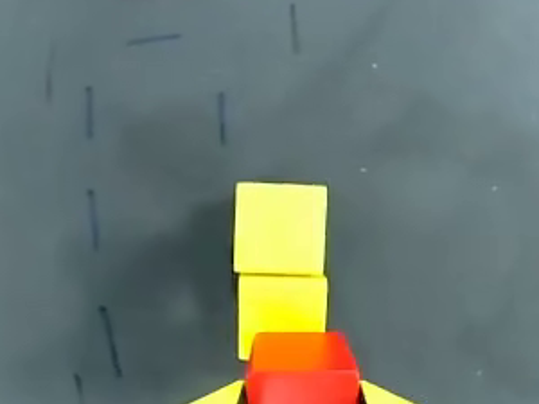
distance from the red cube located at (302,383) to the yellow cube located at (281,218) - 0.05 metres.
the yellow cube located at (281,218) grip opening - 0.03 metres.
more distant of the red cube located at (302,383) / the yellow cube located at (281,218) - The yellow cube.
